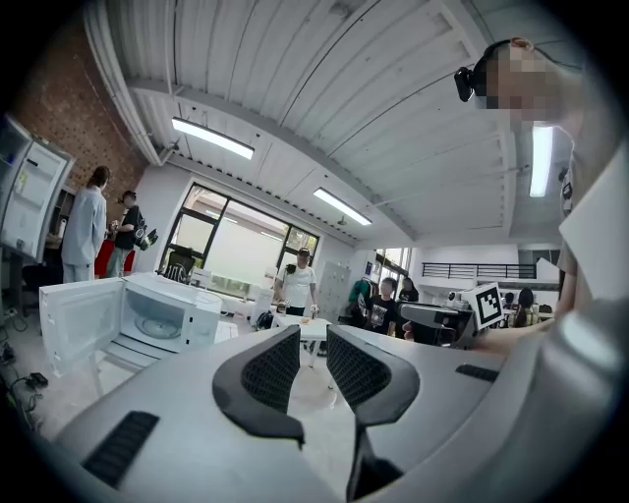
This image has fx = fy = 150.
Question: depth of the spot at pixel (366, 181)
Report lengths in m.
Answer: 2.11 m

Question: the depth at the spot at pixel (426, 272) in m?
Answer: 6.36 m

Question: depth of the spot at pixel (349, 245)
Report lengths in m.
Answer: 4.71 m

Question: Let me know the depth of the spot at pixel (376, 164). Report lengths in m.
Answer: 1.72 m

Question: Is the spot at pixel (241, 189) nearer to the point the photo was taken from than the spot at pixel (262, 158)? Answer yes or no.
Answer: no

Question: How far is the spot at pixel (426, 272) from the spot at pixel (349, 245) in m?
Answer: 4.87 m

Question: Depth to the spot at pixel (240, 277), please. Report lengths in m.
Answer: 3.39 m

